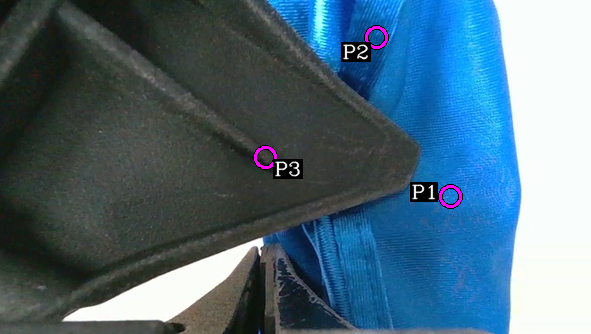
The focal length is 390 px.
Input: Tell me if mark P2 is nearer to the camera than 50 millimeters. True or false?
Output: false
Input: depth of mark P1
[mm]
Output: 110 millimeters
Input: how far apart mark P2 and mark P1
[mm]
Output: 49 millimeters
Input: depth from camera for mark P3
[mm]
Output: 78 millimeters
